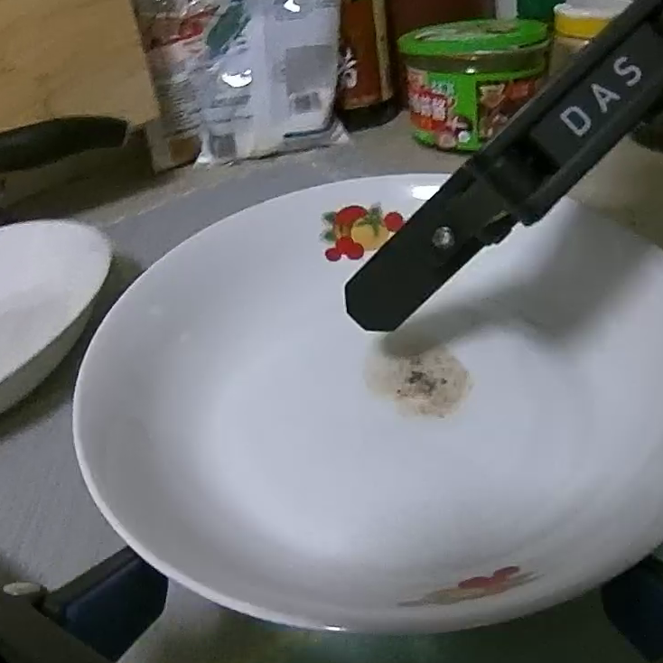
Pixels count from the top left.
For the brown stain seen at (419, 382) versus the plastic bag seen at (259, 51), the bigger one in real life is the plastic bag.
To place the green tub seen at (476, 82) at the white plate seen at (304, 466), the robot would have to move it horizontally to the left in the image.
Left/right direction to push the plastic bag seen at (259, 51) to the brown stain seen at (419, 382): right.
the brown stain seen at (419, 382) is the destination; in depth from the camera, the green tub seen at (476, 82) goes closer
